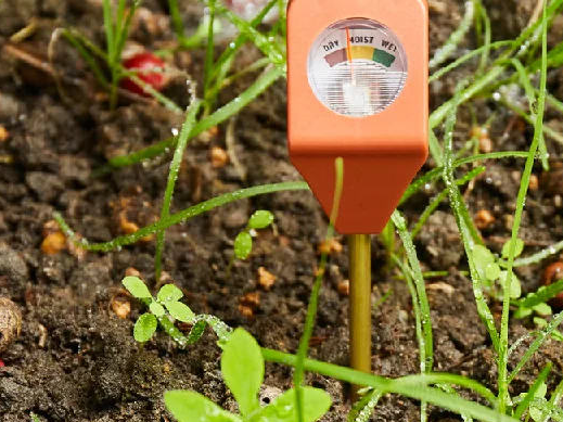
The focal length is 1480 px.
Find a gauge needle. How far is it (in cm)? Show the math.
Location: (349, 56)
Edge pixels: (347, 26), (353, 82)
Size in pixels = sqrt((353 - 347)^2 + (82 - 26)^2) = 56 px
Real size: about 1.4 cm
Depth = focal length * real size / size in pixels = 1480 * 1.4 / 56 = 37.0 cm
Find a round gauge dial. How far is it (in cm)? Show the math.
Location: (357, 66)
Edge pixels: (307, 74), (406, 59)
Size in pixels = sqrt((406 - 307)^2 + (74 - 59)^2) = 100 px
Real size: about 2.4 cm
Depth = focal length * real size / size in pixels = 1480 * 2.4 / 100 = 35.5 cm
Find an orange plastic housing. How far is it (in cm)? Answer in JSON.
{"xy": [362, 136], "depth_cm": 35.4}
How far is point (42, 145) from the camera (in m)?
0.491
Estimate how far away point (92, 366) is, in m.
0.431
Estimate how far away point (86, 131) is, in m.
0.501
